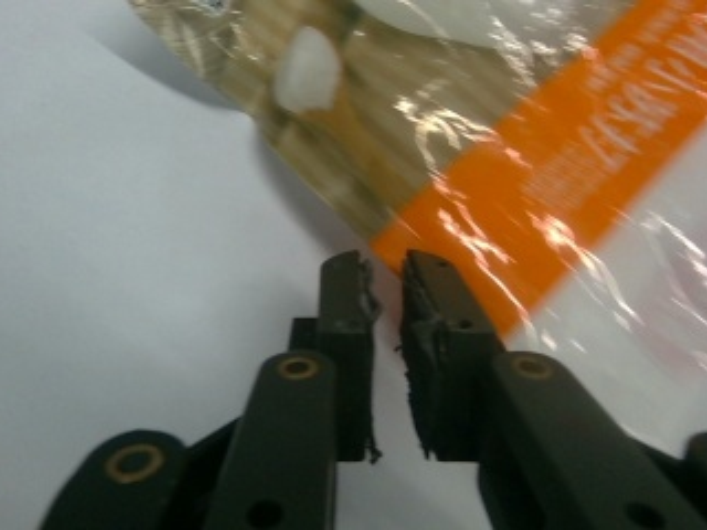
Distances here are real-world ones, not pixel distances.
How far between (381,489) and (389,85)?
10.5cm

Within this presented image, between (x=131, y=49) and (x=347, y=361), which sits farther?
(x=131, y=49)

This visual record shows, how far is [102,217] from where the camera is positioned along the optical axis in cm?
13.7

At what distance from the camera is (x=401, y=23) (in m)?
0.124

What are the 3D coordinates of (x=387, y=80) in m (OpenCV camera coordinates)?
(0.009, -0.047, 0.123)

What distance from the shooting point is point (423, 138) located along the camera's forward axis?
0.118 meters

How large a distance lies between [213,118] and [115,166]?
0.033 meters

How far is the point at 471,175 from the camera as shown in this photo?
0.117 m

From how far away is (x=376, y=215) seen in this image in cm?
11.6

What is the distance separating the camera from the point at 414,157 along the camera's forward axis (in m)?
0.117

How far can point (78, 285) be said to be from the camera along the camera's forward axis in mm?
132

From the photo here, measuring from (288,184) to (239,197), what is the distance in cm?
1.5

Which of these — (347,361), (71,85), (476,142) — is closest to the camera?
(347,361)

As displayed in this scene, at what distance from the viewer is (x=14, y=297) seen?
0.129 meters

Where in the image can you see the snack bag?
(557,142)

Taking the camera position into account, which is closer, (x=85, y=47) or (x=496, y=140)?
(x=496, y=140)

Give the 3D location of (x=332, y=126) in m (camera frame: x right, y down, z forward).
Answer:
(-0.006, -0.036, 0.124)

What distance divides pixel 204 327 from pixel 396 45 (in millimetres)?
91
